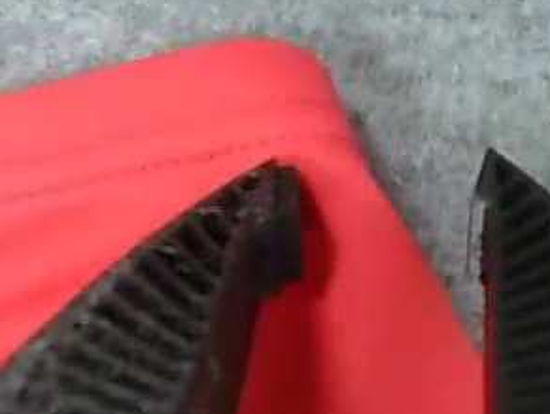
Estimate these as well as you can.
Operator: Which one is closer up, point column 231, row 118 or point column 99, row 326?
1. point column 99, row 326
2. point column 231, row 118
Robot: 1.
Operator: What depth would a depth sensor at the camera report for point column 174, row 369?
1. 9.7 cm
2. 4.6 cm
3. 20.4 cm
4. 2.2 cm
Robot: 1.
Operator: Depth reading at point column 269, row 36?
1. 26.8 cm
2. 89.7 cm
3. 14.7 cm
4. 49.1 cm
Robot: 3.
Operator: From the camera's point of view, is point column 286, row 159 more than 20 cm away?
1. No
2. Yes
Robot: 1.
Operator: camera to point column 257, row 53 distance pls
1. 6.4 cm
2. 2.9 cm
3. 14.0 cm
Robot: 3.
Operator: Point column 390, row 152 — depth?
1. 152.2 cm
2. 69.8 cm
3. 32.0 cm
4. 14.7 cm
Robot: 4.
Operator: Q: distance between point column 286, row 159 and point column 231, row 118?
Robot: 1.1 cm.
